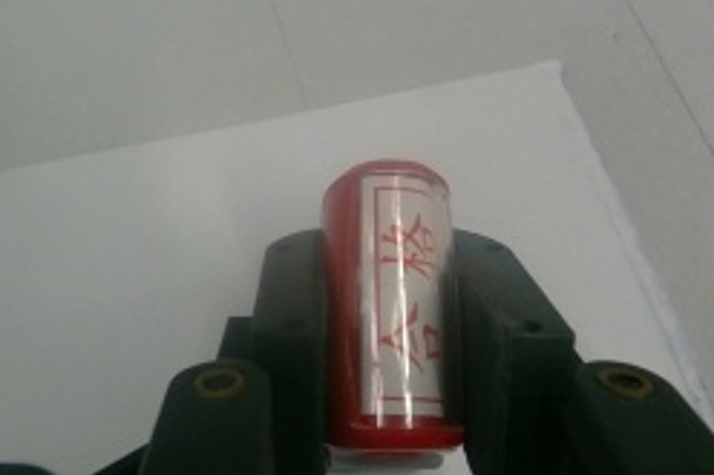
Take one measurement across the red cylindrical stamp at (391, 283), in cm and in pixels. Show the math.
True size ≈ 4.2 cm
Edges: (388, 162), (396, 449)
Apparent size = √((396 − 388)² + (449 − 162)²) = 287 px
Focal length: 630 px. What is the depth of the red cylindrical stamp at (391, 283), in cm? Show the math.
Distance = focal length × true size ÷ apparent size = 630 × 4.2 ÷ 287 = 9.2 cm
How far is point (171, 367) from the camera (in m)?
0.13
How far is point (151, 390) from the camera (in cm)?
12.6
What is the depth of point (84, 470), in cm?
12.1
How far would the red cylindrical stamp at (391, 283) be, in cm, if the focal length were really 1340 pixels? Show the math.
Distance = focal length × true size ÷ apparent size = 1340 × 4.2 ÷ 287 = 19.6 cm
